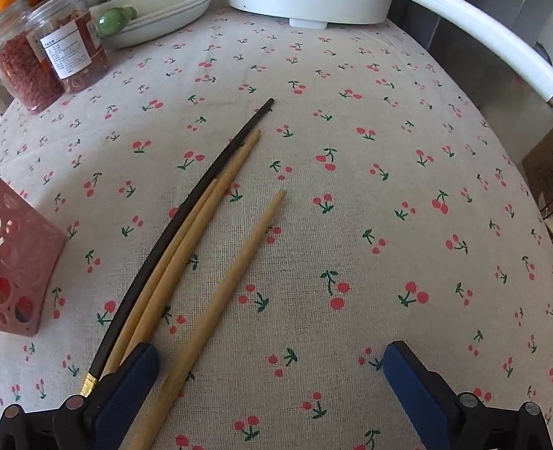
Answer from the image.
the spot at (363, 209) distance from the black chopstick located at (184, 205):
94 mm
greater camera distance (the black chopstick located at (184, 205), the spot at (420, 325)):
The black chopstick located at (184, 205)
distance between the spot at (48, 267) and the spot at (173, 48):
237 mm
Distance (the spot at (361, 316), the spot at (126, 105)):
223 mm
